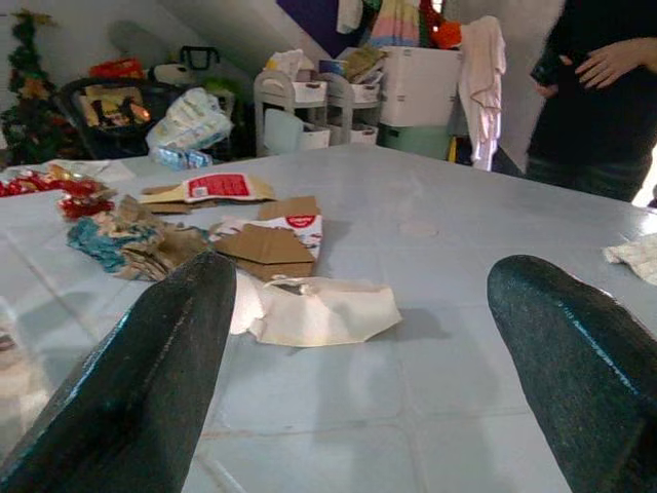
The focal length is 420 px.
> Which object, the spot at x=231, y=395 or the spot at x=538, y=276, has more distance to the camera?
The spot at x=231, y=395.
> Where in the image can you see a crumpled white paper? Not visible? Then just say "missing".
x=319, y=309
